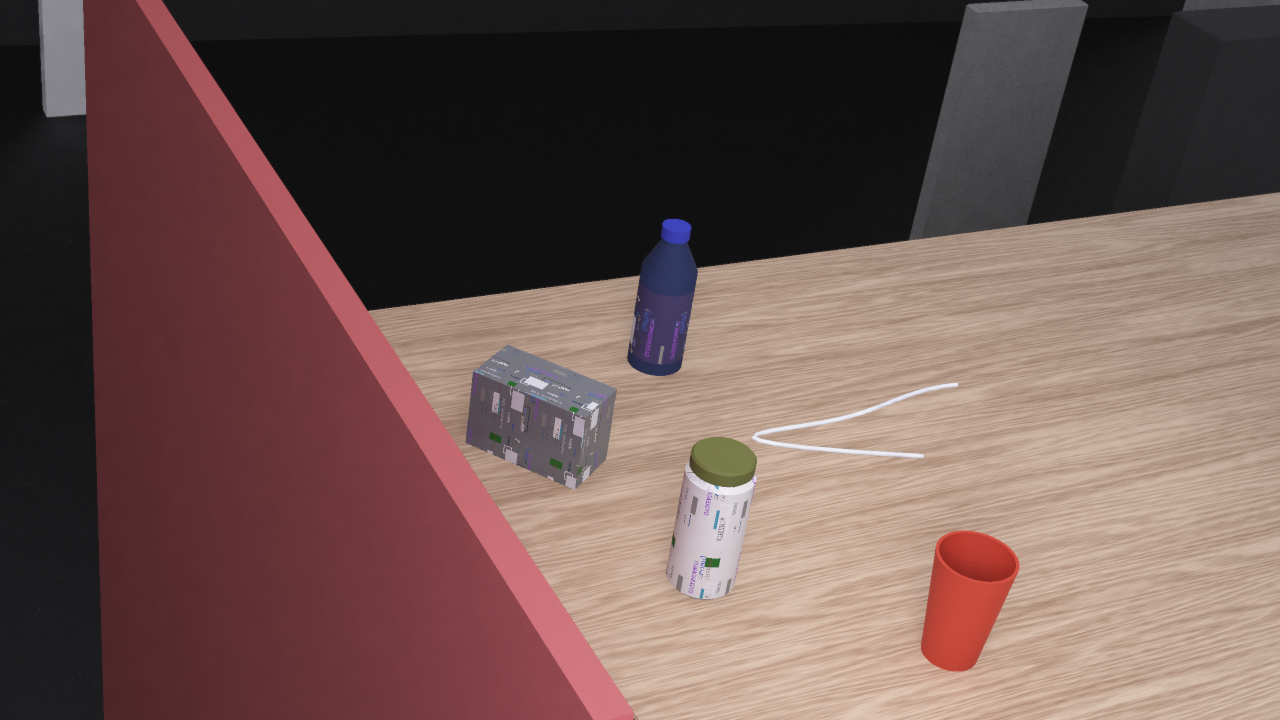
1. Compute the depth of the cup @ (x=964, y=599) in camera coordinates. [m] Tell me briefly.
Depth: 1.52 m.
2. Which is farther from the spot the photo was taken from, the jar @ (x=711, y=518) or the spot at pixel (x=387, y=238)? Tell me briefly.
The spot at pixel (x=387, y=238) is the more distant one.
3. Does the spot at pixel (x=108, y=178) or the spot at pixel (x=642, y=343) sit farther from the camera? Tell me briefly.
It would be the spot at pixel (x=642, y=343).
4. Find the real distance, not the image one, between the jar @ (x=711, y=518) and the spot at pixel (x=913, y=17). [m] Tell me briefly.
Just about 4.08 m.
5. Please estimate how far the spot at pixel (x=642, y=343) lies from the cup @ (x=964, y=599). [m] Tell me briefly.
Best guess: 0.52 m.
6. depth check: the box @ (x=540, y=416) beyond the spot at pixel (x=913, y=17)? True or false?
False
